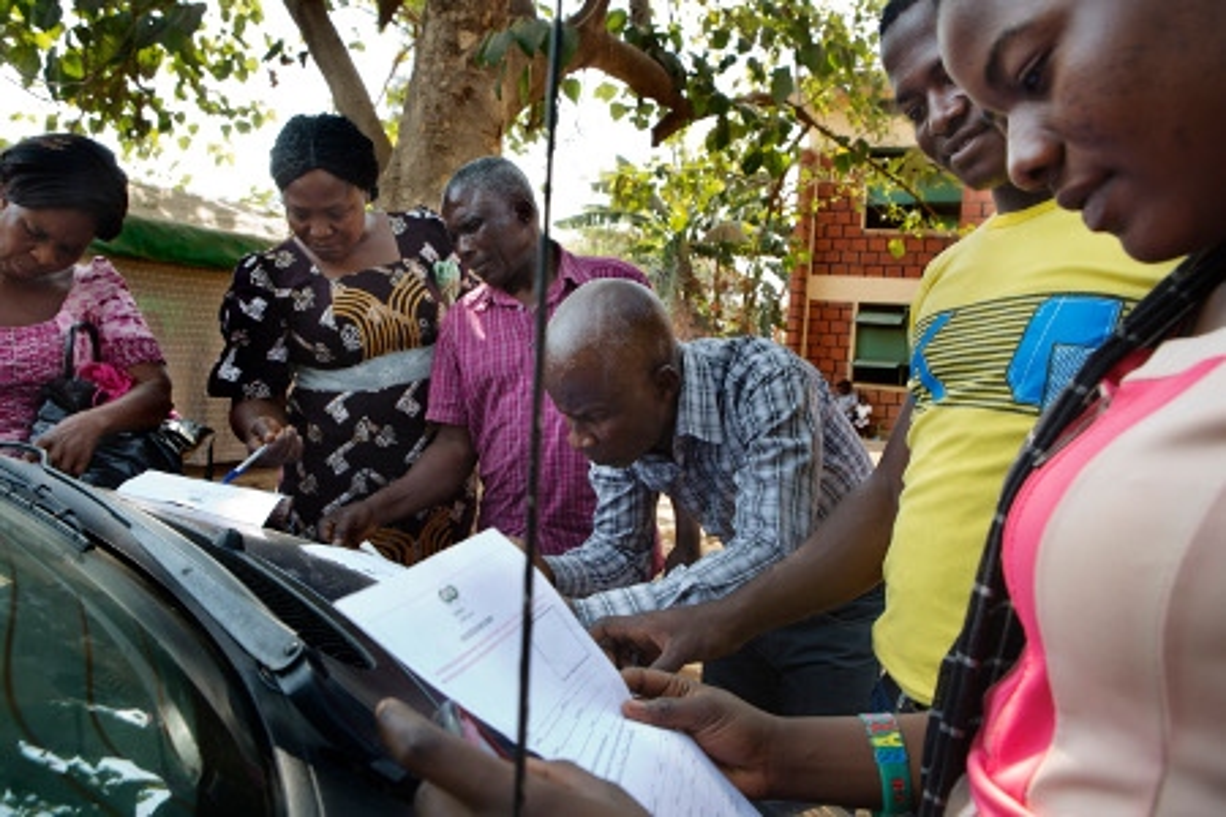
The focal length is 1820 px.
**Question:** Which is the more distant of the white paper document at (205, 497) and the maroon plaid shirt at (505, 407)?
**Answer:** Between the maroon plaid shirt at (505, 407) and the white paper document at (205, 497), the one that lies farther from the camera is the maroon plaid shirt.

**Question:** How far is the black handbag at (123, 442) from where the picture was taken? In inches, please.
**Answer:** The black handbag at (123, 442) lies at roughly 142.2 inches from the camera.

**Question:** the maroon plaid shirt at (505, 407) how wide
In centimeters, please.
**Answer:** The width of the maroon plaid shirt at (505, 407) is 52.5 centimeters.

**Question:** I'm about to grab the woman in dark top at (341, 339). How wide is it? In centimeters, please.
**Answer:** The width across the woman in dark top at (341, 339) works out to 45.1 centimeters.

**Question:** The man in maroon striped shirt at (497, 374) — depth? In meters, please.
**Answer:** The depth of the man in maroon striped shirt at (497, 374) is 3.707 meters.

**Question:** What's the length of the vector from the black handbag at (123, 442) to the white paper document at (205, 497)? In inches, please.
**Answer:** The straight-line distance between the black handbag at (123, 442) and the white paper document at (205, 497) is 24.0 inches.

